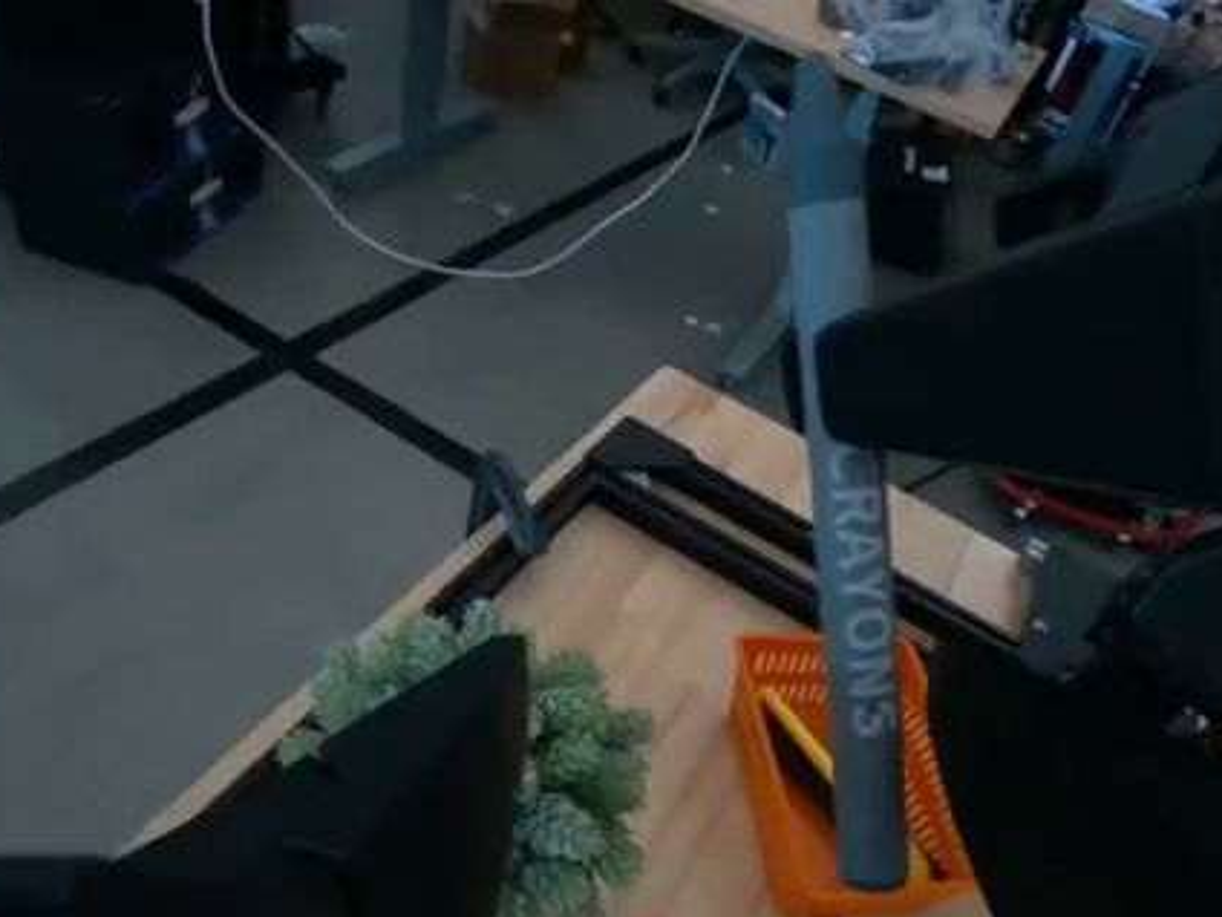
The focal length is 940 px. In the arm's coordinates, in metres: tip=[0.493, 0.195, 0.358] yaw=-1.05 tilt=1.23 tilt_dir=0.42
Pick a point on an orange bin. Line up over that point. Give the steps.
Orange bin: pixel (776, 658)
Spot straight below the gripper: below the picture
Error right in the picture ≈ 0.138 m
Error up in the picture ≈ 0.294 m
Picture right, in the arm's axes = (cos(yaw), sin(yaw)) = (cos(-1.05), sin(-1.05)) = (0.498, -0.867)
Picture up, in the arm's axes = (-sin(yaw), cos(yaw)) = (0.867, 0.498)
Move = error right · picture right + error up · picture up = 0.138 · (0.498, -0.867) + 0.294 · (0.867, 0.498) = (0.324, 0.027) m
Target = tip + move = (0.493, 0.195) + (0.324, 0.027) = (0.817, 0.222) m
Length of the move = √(0.324² + 0.027²) = 0.325 m
Lined up before the move (within 0.02 m)? 0.325 ≥ 0.02, so no
